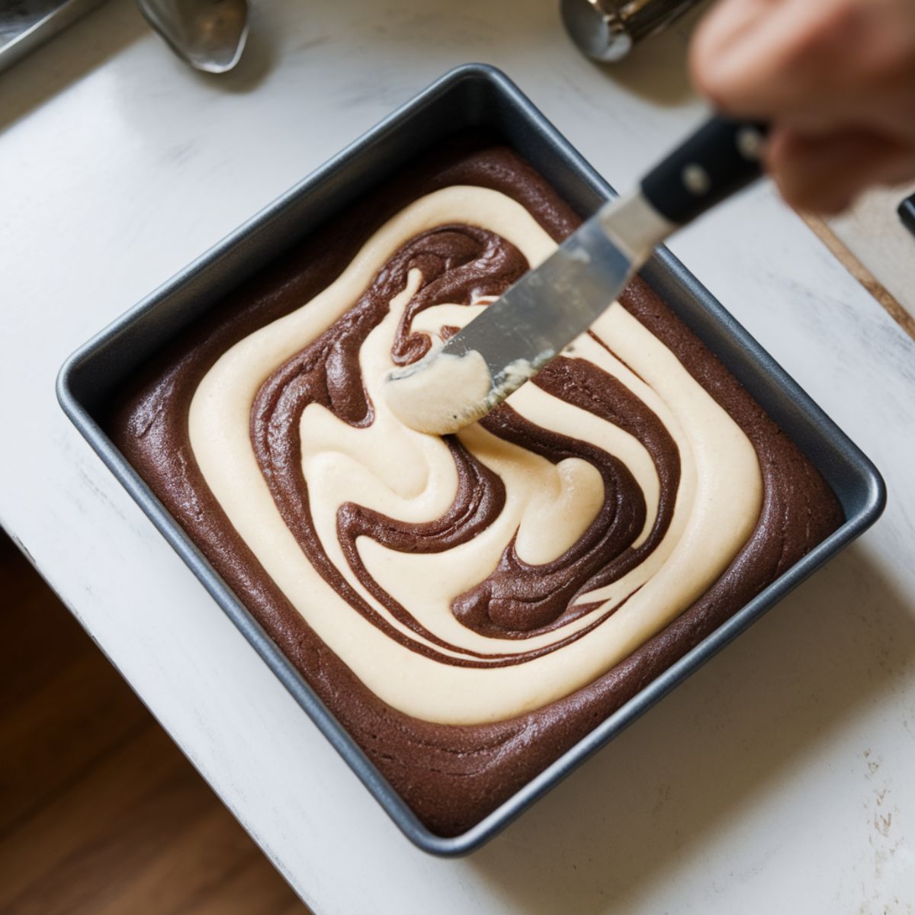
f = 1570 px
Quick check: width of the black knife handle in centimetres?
Measured across, the black knife handle comes to 2.2 centimeters.
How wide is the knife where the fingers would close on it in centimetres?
In reality, the knife is 2.7 centimeters wide.
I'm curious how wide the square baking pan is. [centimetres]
From the image, the width of the square baking pan is estimated at 25.4 centimeters.
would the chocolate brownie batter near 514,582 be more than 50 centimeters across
Nope.
